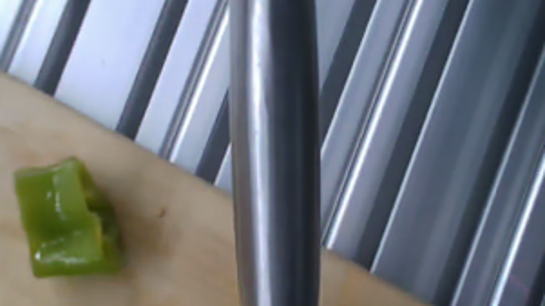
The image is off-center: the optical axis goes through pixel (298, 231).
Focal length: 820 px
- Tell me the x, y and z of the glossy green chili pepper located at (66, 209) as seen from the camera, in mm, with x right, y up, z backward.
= (-90, 9, -318)
